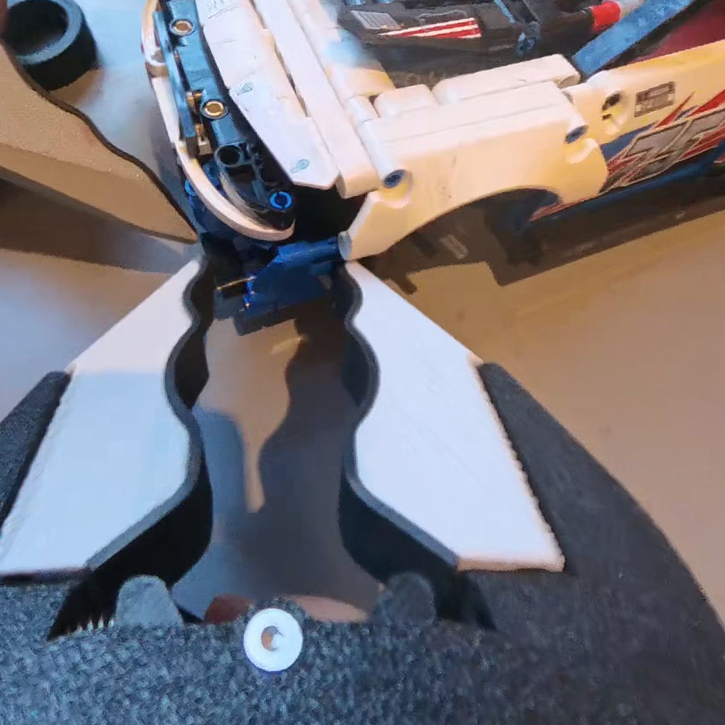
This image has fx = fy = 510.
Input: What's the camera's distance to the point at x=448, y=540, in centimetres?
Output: Estimated at 7.1 cm.
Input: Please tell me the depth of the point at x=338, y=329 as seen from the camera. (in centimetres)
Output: 17.4 cm, roughly.
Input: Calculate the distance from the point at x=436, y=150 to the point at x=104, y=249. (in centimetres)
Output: Estimated: 12.4 cm.
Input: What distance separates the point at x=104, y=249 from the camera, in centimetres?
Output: Maybe 17.0 cm.
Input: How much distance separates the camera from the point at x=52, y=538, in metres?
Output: I'd say 0.062 m.
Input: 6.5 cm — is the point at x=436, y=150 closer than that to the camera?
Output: no
